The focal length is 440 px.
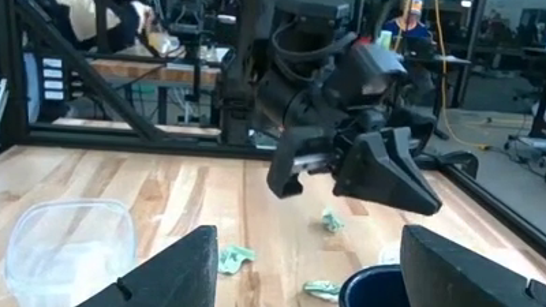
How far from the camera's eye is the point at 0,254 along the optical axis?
41.3 centimetres

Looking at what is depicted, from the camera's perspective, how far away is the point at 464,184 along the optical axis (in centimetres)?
69.8

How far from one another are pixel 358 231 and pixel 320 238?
0.179 ft

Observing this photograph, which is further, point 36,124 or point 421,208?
point 36,124

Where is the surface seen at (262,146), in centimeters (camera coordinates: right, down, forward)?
(-1.7, -1.1, 76.1)

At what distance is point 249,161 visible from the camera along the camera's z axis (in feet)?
2.41

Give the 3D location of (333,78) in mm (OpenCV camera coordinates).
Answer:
(51, -63, 377)

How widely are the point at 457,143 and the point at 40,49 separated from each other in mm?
3940

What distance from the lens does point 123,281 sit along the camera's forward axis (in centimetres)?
7.3

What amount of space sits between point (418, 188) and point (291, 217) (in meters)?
0.25

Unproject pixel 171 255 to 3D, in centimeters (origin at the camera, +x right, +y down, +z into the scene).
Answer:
(-1.9, 2.0, 8.4)

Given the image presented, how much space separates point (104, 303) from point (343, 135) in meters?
0.30

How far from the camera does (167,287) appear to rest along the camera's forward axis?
0.232 feet

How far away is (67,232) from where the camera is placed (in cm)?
45.1

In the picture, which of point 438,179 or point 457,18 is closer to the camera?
point 438,179

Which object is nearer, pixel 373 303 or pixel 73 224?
pixel 373 303

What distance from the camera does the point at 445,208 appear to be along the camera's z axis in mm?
624

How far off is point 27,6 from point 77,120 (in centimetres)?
22.0

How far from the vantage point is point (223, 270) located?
1.373ft

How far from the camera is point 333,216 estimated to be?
1.762 ft

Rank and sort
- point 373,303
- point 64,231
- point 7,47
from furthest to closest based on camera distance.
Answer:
point 7,47
point 64,231
point 373,303

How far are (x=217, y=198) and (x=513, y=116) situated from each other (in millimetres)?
4809

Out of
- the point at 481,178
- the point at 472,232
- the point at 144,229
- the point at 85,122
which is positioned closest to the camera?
the point at 144,229
